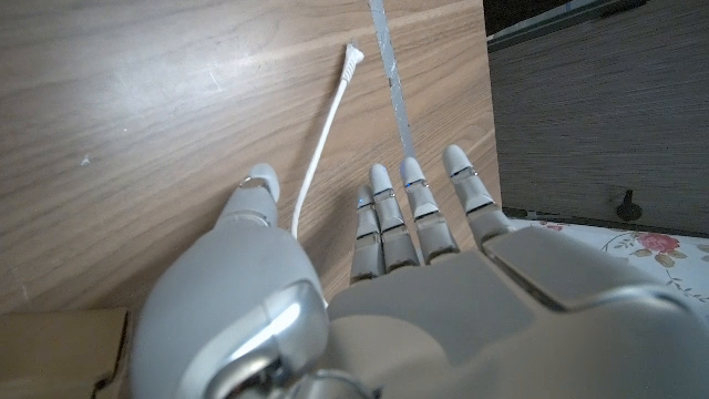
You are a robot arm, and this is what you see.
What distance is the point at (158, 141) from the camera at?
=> ~0.115 m
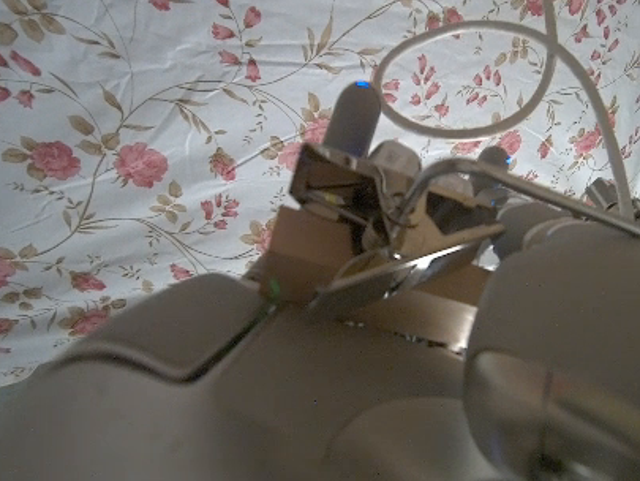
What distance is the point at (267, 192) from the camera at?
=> ~0.566 m
